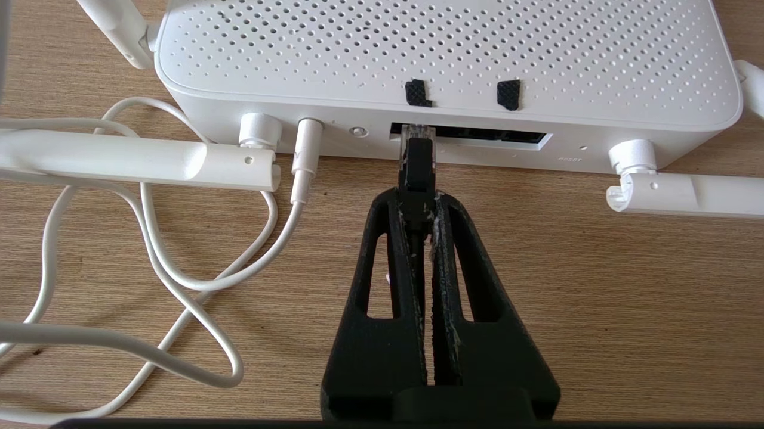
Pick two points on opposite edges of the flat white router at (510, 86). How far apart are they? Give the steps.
Actual size ≈ 19.1 cm
Endpoints: (166, 86), (741, 86)
Size in the image = 741 - 166 = 575 px
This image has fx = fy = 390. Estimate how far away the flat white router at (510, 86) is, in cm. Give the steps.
Depth = focal length * actual size / size in the image = 390 * 19.1 / 575 = 13.0 cm
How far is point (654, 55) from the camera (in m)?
0.134
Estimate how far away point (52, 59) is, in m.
0.160
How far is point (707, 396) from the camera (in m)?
0.134
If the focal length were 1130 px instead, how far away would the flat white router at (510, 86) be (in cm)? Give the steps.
Depth = focal length * actual size / size in the image = 1130 * 19.1 / 575 = 37.5 cm
